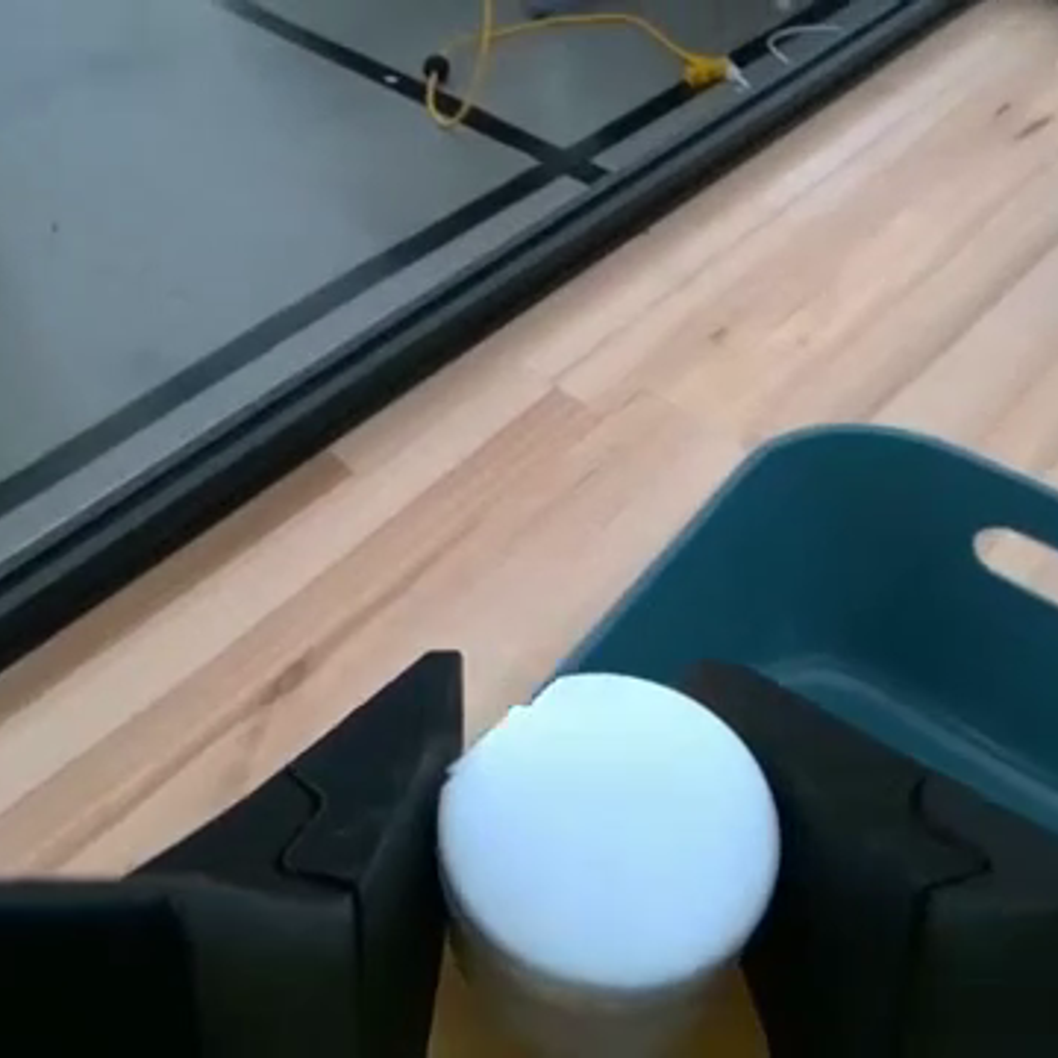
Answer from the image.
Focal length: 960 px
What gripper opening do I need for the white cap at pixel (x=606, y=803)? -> around 0.026 meters
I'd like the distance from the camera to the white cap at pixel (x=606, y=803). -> around 0.074 meters
